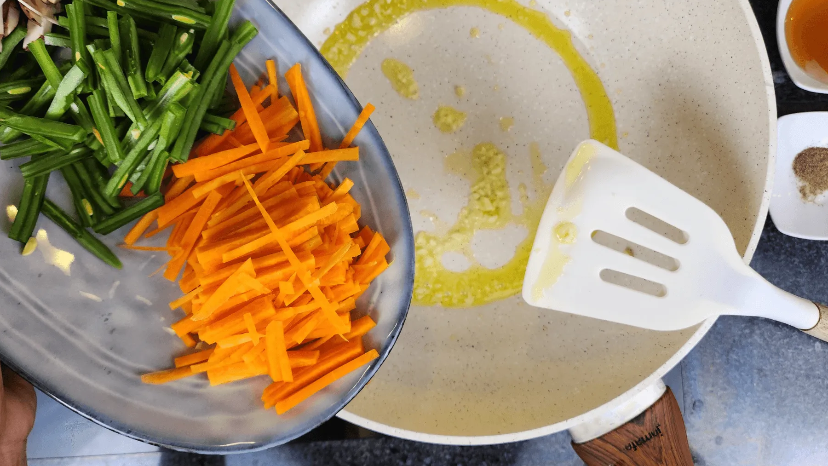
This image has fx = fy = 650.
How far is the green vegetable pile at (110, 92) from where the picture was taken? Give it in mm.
252

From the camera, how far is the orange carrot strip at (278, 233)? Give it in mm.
253

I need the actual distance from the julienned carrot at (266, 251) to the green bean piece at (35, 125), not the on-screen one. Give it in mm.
102

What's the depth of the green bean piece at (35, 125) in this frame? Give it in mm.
251

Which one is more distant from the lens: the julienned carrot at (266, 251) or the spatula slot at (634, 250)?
spatula slot

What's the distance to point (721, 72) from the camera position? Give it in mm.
337

